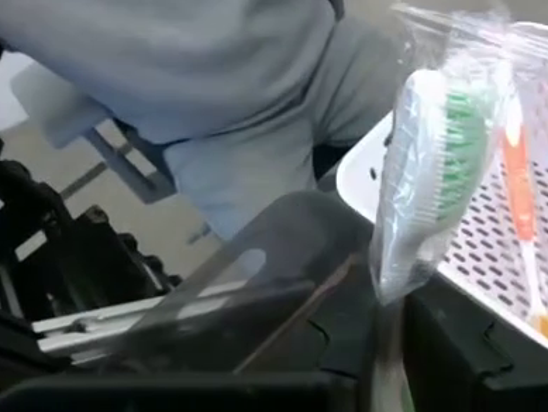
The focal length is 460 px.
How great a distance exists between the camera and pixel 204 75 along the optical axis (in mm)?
707

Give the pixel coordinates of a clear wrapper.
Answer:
(428,158)

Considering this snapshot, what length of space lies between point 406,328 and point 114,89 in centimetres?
68.8

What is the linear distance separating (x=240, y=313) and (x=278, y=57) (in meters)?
0.572

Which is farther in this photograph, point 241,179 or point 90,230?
point 241,179

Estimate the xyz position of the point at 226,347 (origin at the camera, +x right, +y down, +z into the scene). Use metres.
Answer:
(-0.026, 0.078, 0.258)

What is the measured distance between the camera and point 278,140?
782 mm

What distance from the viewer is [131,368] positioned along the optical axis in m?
0.224

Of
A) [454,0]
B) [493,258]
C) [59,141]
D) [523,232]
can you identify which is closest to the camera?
[523,232]

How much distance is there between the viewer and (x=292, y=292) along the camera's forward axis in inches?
11.19

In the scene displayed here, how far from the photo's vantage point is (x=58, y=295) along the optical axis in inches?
15.24

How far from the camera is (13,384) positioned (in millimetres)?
189

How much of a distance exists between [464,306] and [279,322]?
0.719ft

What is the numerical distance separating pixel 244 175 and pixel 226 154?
0.053m

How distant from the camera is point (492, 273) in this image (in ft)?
0.801

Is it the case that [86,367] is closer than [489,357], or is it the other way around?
[489,357]

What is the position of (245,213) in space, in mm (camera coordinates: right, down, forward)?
(-43, 13, 756)

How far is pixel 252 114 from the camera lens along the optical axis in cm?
77.1
